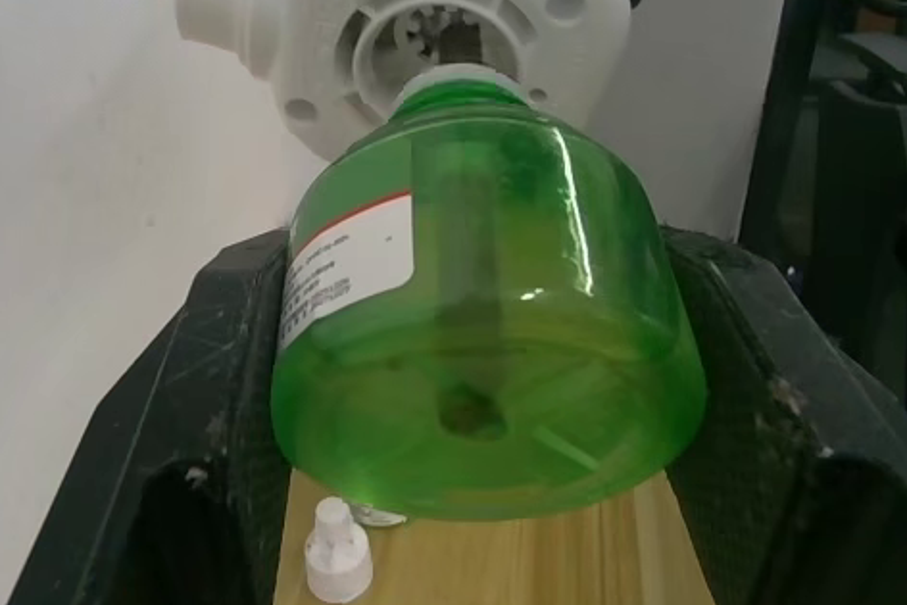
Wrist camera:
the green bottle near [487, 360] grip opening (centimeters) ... 3.7
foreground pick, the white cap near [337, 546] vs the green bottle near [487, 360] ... green bottle
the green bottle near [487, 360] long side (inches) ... 2.1
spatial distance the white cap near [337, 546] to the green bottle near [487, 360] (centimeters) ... 27.8
